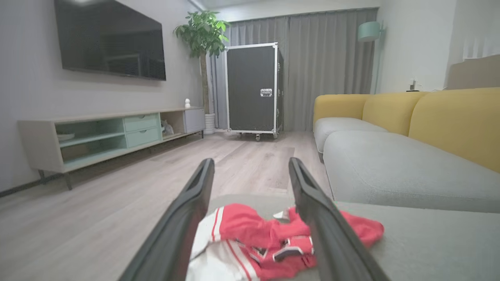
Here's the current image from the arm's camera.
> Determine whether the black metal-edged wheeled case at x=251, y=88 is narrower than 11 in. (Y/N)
N
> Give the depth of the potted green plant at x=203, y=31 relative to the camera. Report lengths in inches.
I'd estimate 111.7 in.
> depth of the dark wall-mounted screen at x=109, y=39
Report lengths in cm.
I'd say 173.9 cm.
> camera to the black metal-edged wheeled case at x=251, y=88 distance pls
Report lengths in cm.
Close to 257.7 cm.
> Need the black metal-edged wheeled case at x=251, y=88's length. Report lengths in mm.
That's around 1167 mm.
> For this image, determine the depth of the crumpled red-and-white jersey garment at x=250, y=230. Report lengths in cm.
Looks like 28.2 cm.
